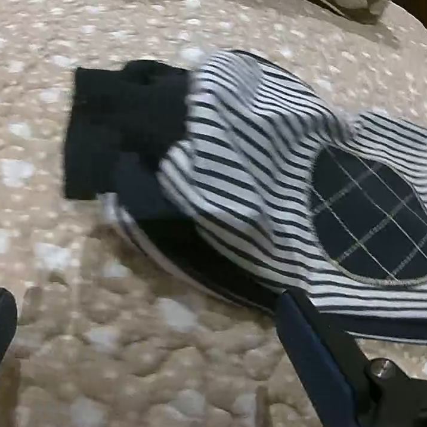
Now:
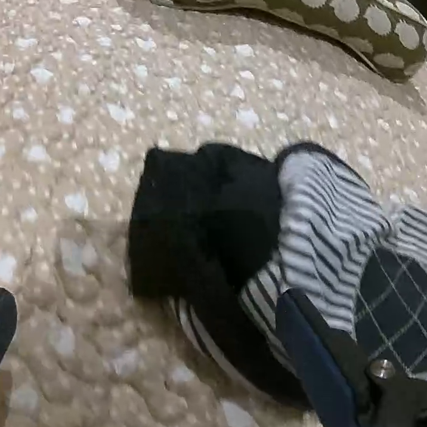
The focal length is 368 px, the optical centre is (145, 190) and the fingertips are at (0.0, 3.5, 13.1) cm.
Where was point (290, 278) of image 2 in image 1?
[201, 149]
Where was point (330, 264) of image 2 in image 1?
[257, 144]
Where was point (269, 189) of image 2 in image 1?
[180, 84]
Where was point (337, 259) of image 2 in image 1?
[266, 140]
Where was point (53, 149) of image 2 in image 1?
[1, 94]
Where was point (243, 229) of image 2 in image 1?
[155, 119]
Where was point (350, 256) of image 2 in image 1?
[287, 143]
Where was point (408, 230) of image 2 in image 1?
[373, 137]
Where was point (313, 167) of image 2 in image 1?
[226, 57]
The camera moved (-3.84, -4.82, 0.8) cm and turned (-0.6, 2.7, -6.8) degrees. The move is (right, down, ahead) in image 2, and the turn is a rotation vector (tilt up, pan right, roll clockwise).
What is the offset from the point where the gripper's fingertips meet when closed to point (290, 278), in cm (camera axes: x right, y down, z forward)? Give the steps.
Match in image 1: (201, 149)
Lens distortion: significant, but it mostly cancels in the depth
With the camera's turn undone = (201, 149) rotated by (0.6, -2.7, 6.8) degrees = (188, 151)
Disparity in y = 151 - 278 = -127 px
Pixels from centre = 151 - 190 = -39 px
Depth = (focal length * move down - pixels from centre * move ahead) / disparity = (368 * (-4.82) - (-39) * 0.8) / (-127) = (-1773.76 - (-31.2)) / (-127) = -1742.56 / (-127) = 13.7 cm
Right of the camera ~ 5.8 cm
Down from the camera ~ 3.5 cm
From the fingertips = (right, down, depth) - fingertips = (5.8, 3.5, 13.7) - (0.0, 3.5, 13.1) = (5.8, 0.0, 0.6) cm
Would closing now pinch that exact spot? no
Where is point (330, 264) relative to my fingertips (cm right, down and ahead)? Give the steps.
Match in image 1: (257, 144)
Lens distortion: too large to triangulate
Depth by eye ~ 13.9 cm
Right of the camera ~ 7.8 cm
Down from the camera ~ 3.1 cm
From the fingertips = (right, down, depth) - fingertips = (7.8, 3.1, 13.9) - (0.0, 3.5, 13.1) = (7.8, -0.4, 0.8) cm
Would closing now pinch that exact spot? no
